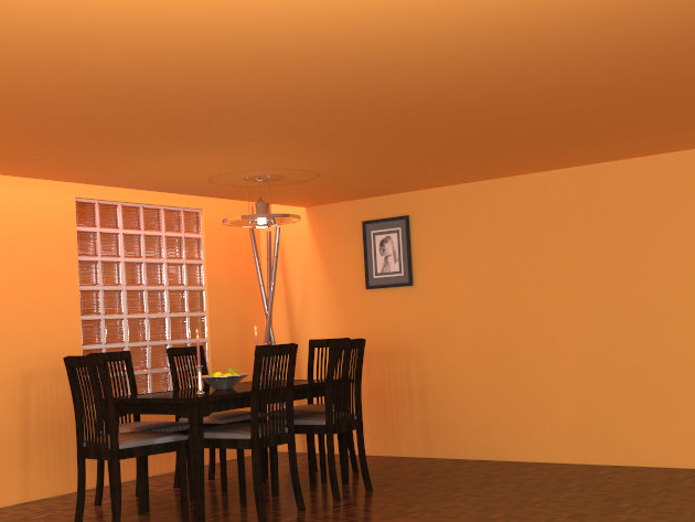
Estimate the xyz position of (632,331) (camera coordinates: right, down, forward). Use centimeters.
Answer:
(159, 40, 551)

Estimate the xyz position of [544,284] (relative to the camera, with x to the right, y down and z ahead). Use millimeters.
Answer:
(1160, 138, 5818)

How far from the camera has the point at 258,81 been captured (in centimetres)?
335

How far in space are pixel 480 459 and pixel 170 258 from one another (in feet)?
7.72

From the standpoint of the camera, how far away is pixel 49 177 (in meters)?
4.99

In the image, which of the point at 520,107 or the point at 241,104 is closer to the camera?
the point at 241,104

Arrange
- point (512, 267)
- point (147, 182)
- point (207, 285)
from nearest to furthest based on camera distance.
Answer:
point (147, 182)
point (512, 267)
point (207, 285)

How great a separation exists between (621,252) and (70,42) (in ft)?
12.0

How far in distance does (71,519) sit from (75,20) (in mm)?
2894

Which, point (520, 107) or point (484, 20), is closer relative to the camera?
point (484, 20)

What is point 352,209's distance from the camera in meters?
6.63

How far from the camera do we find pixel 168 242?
6349mm

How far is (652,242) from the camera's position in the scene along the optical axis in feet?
17.9

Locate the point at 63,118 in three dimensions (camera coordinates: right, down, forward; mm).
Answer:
(-1082, -542, 3714)

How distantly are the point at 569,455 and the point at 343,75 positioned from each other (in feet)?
10.5

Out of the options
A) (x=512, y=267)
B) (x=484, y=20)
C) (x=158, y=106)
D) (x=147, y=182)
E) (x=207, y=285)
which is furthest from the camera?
(x=207, y=285)

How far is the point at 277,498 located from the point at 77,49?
286cm

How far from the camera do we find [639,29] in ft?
9.93

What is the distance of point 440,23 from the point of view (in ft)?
9.32

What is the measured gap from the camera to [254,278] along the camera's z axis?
7.00 m

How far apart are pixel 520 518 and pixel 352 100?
192 centimetres

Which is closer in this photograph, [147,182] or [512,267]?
[147,182]

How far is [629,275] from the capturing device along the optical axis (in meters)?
5.53
